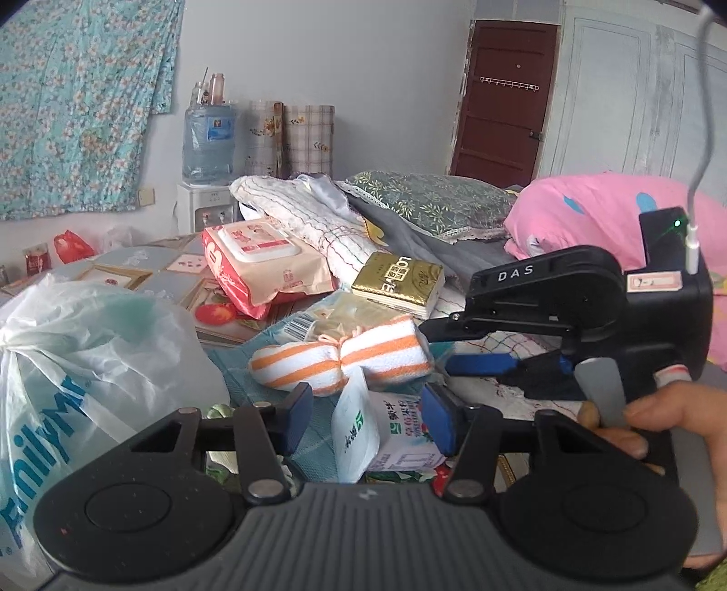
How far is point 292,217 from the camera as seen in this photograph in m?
0.435

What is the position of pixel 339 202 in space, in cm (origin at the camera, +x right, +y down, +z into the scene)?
(-4.8, -16.7, 51.2)

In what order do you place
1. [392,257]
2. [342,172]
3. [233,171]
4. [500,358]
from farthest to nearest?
1. [342,172]
2. [233,171]
3. [392,257]
4. [500,358]

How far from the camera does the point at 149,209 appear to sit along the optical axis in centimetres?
144.3

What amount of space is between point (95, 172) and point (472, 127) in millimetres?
2714

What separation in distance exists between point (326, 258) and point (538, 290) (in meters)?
0.270

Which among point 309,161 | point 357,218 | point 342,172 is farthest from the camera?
point 342,172

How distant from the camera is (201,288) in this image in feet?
1.261

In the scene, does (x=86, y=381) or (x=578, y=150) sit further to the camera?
(x=578, y=150)

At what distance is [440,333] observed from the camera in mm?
234

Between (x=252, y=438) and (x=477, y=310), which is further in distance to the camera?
(x=477, y=310)

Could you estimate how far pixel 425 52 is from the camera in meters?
2.000

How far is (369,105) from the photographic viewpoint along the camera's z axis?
1966 mm

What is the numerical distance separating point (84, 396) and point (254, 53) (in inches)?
75.90

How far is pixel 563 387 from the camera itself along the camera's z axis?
20.8cm

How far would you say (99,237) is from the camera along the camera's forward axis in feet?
4.266

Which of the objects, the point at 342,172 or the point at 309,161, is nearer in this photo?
the point at 309,161

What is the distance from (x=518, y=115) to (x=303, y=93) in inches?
65.33

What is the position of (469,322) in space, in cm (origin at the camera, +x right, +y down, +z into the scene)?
(6.3, 0.8, 21.1)

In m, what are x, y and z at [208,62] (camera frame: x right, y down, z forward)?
(-0.816, -1.242, 1.234)

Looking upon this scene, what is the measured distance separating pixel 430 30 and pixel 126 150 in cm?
223.4

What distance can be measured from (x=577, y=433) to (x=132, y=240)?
192.4cm

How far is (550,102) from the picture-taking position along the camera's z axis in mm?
1949
